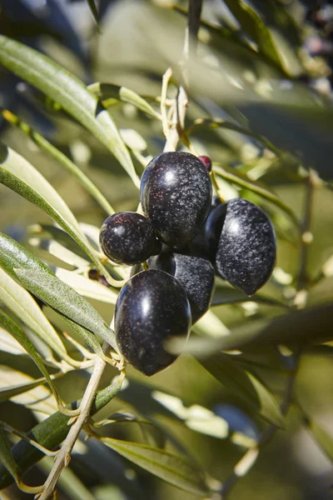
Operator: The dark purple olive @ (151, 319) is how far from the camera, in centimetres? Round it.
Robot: 15
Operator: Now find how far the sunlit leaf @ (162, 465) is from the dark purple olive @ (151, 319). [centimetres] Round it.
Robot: 5
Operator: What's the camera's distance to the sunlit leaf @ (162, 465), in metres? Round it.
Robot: 0.18
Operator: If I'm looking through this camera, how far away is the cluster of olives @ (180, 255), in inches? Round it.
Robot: 7
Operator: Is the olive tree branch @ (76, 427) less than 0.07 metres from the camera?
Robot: nope
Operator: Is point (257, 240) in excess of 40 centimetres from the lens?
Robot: nope
